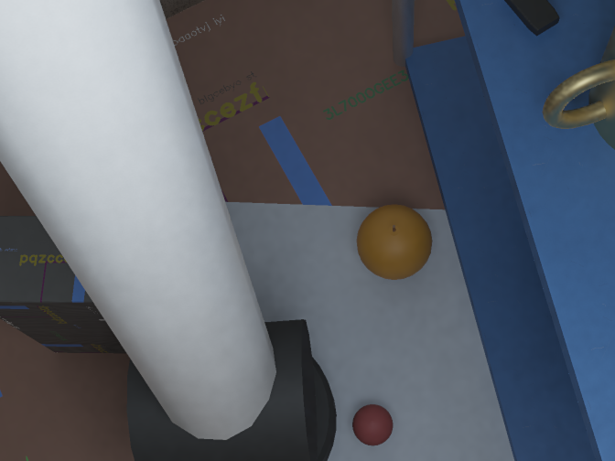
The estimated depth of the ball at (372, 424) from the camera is 73.6 centimeters.
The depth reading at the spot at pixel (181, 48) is 90.7 centimeters.
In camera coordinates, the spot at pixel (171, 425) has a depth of 62.7 centimeters.
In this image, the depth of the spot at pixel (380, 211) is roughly 77.6 centimeters.
